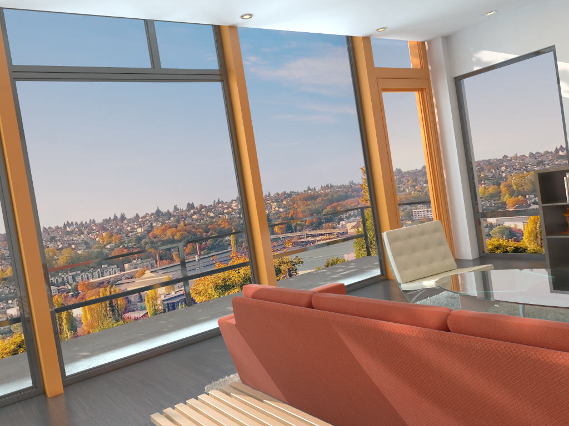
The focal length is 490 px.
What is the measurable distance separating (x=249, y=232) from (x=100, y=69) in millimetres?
2172

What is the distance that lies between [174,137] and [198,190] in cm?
58

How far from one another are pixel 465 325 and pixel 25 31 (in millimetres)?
4239

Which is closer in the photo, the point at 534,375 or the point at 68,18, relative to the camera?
the point at 534,375

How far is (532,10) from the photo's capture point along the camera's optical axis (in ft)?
19.4

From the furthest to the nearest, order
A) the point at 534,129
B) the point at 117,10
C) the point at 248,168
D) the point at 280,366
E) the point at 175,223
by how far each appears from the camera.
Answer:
the point at 534,129 → the point at 248,168 → the point at 175,223 → the point at 117,10 → the point at 280,366

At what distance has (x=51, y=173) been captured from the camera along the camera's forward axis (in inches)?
167

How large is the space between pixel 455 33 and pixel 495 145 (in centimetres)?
165

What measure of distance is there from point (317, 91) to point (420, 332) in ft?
15.4

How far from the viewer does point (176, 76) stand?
4935mm

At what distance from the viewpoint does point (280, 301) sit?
2531 millimetres

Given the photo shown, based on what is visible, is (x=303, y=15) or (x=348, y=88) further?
(x=348, y=88)

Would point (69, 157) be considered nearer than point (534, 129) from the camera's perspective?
Yes

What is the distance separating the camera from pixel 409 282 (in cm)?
455

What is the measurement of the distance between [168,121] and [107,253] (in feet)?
4.64

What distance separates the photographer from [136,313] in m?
4.59

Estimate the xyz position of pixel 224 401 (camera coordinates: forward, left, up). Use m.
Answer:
(2.49, 0.30, -0.98)

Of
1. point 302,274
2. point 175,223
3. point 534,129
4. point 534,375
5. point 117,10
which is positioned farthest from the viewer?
point 534,129

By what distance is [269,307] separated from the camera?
2.49m

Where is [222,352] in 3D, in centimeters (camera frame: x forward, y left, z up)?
(444, 56, -130)

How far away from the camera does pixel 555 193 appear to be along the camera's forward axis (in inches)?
224

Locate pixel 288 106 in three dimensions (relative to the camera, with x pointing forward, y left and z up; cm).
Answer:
(576, -5, 119)

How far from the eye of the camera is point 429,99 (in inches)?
275
